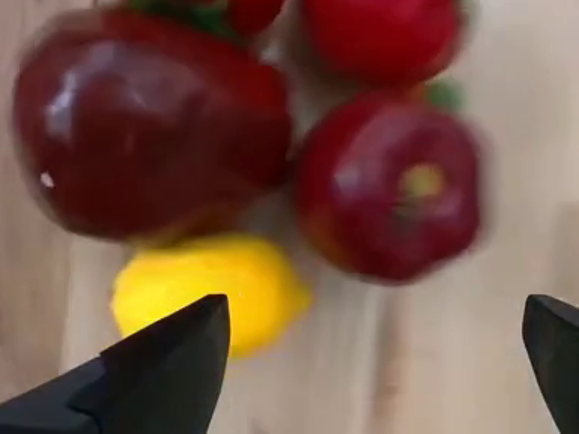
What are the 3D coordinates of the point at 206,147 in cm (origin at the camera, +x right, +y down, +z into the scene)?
(-2.4, -2.0, 14.6)

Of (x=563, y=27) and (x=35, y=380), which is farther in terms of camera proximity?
(x=563, y=27)

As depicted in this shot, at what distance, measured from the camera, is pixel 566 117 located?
245 millimetres

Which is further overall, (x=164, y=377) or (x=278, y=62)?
(x=278, y=62)

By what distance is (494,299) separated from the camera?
0.788ft

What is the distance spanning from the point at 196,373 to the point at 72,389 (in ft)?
0.079

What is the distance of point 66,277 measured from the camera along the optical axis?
20.3 cm

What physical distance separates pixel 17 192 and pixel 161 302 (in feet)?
0.269

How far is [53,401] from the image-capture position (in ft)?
0.211

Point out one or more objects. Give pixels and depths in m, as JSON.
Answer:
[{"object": "dark red apple", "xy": [148, 119], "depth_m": 0.138}, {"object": "yellow lemon", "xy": [182, 272], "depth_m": 0.161}, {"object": "smaller red apple", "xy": [390, 186], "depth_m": 0.147}]

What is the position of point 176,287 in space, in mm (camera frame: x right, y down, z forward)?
(-36, 23, 161)

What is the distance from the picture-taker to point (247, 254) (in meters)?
0.170

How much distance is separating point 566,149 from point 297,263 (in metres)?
0.156

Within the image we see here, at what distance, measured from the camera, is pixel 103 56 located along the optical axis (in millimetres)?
139

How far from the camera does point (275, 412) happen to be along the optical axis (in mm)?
220

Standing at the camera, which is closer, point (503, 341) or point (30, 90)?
point (30, 90)

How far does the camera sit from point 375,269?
15.5 cm

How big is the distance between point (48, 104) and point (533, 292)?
0.231 meters
